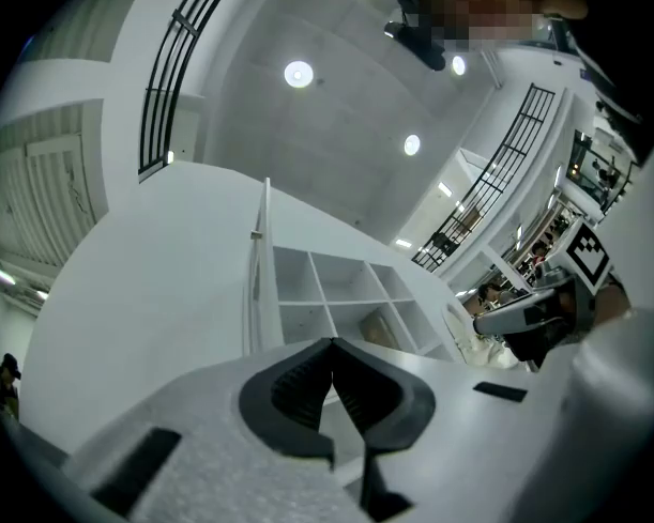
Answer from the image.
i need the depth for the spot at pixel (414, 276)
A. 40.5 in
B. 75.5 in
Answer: B
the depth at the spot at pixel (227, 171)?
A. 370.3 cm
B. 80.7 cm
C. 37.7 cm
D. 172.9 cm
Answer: D
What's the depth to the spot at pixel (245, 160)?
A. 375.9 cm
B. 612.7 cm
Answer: A
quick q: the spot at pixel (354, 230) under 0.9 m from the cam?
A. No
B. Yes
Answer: A
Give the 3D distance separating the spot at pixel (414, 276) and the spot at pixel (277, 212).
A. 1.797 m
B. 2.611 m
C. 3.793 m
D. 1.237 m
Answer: A
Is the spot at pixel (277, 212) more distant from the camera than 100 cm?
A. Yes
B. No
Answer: A
